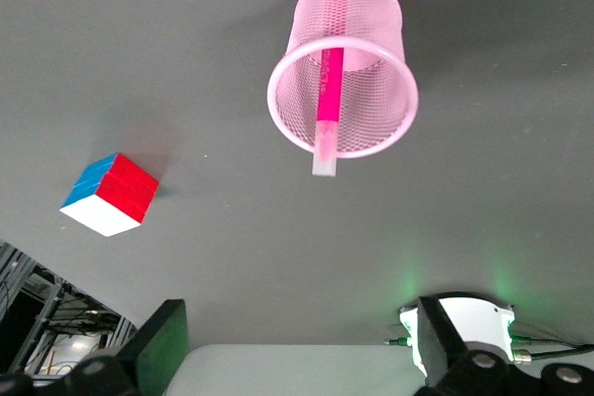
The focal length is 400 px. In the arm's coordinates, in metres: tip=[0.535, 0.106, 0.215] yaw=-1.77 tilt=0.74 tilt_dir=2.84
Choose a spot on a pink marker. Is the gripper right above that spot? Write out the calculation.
Pink marker: pixel (328, 99)
Going straight down, the gripper lands at: (329, 124)
Error right in the picture ≈ -0.002 m
Error up in the picture ≈ 0.011 m
Picture right, in the arm's axes = (cos(yaw), sin(yaw)) = (cos(-1.77), sin(-1.77)) = (-0.198, -0.980)
Picture up, in the arm's axes = (-sin(yaw), cos(yaw)) = (0.980, -0.198)
Move = error right · picture right + error up · picture up = -0.002 · (-0.198, -0.980) + 0.011 · (0.980, -0.198) = (0.011, 0.000) m
New position = tip + move = (0.535, 0.106) + (0.011, 0.000) = (0.546, 0.106) m
Length of the move = √(0.011² + 0.000²) = 0.011 m
Lined up (within 0.02 m)? 0.011 < 0.02, so yes
